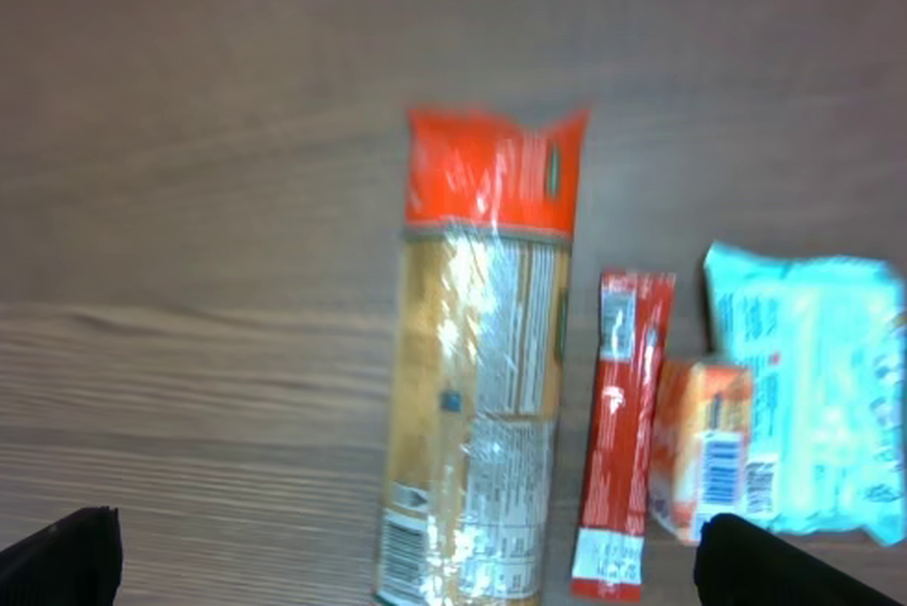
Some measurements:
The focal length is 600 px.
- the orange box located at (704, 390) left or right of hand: right
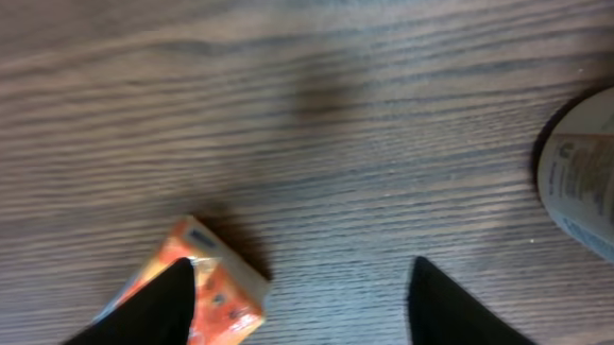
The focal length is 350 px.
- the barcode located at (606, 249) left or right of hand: right
